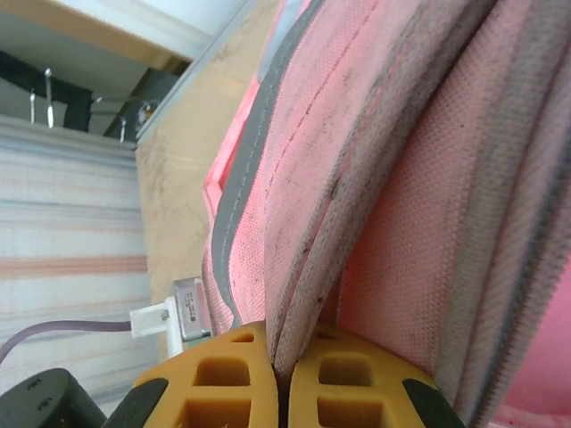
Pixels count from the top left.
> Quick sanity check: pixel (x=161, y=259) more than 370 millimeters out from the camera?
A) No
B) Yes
B
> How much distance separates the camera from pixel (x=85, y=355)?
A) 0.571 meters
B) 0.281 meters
A
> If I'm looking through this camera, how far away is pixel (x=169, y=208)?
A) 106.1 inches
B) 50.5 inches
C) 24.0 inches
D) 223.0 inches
C
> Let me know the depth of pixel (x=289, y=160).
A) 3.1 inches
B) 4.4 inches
A
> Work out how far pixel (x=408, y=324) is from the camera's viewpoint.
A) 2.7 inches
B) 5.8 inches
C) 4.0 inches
A
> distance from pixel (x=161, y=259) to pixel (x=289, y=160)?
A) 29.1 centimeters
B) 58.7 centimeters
B
